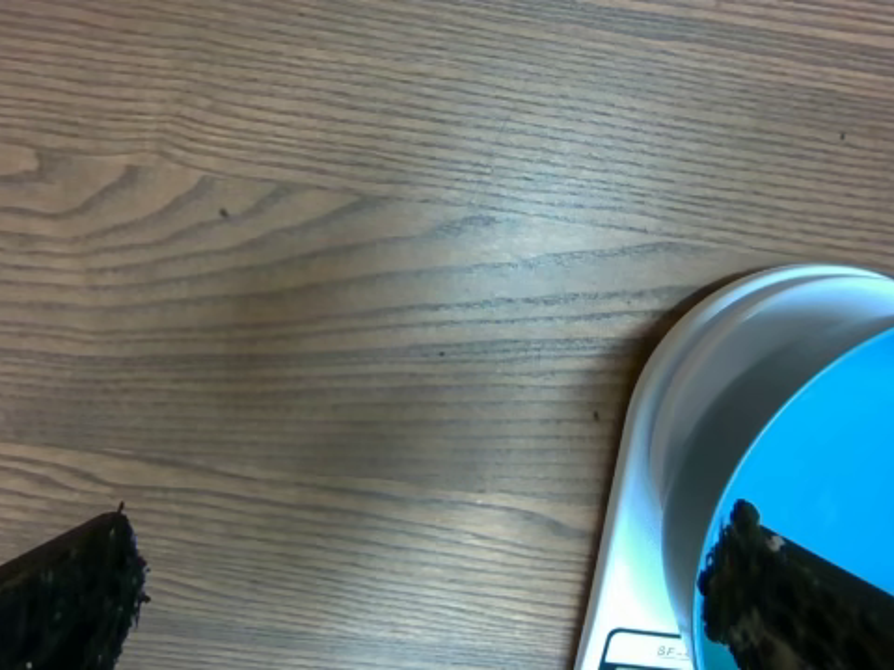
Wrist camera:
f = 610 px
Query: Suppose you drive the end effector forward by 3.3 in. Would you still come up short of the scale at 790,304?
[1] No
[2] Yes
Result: [2]
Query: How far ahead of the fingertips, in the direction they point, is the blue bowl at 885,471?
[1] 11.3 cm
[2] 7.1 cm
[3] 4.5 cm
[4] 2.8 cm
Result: [1]
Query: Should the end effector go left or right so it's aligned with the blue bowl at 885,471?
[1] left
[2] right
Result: [2]
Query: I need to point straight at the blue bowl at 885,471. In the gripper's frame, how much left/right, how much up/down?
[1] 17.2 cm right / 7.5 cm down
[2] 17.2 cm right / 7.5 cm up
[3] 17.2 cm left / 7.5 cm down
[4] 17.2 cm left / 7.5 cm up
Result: [1]
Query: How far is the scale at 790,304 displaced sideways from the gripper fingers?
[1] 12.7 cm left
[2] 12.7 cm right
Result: [2]
